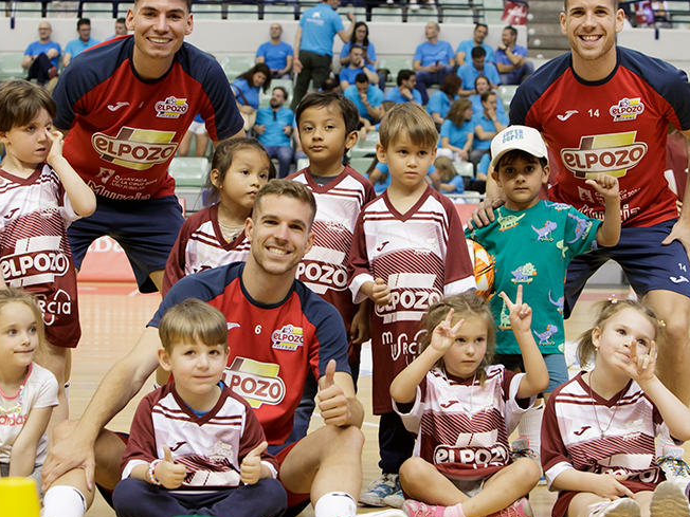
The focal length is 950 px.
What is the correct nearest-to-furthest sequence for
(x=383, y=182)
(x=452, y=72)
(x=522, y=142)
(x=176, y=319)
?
(x=176, y=319) < (x=522, y=142) < (x=383, y=182) < (x=452, y=72)

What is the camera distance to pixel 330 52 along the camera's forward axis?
13.7 metres

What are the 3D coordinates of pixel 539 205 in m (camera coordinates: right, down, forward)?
(0.80, -0.22, 3.90)

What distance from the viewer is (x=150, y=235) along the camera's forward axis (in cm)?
462

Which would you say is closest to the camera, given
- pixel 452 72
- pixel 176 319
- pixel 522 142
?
pixel 176 319

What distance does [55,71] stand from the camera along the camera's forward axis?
45.8 ft

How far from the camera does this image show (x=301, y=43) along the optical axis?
1376 centimetres

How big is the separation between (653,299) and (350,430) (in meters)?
1.68

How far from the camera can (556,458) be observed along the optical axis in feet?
10.8

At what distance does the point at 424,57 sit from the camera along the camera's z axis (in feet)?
48.7

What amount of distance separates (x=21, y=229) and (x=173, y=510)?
5.09 feet

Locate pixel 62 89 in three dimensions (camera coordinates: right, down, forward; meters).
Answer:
(-1.25, -0.75, 4.26)

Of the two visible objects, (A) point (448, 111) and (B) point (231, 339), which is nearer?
(B) point (231, 339)

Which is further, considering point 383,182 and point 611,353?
point 383,182

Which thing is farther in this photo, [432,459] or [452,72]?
[452,72]

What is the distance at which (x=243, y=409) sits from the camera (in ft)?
10.0

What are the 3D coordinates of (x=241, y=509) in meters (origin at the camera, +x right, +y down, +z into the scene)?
(-0.31, 0.77, 2.92)

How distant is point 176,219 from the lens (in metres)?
4.69

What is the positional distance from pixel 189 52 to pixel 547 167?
171 centimetres

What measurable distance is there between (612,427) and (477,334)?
0.57 m

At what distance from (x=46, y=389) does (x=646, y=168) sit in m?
2.64

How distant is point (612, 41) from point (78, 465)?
2.69m

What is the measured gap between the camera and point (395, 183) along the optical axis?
3.85 m
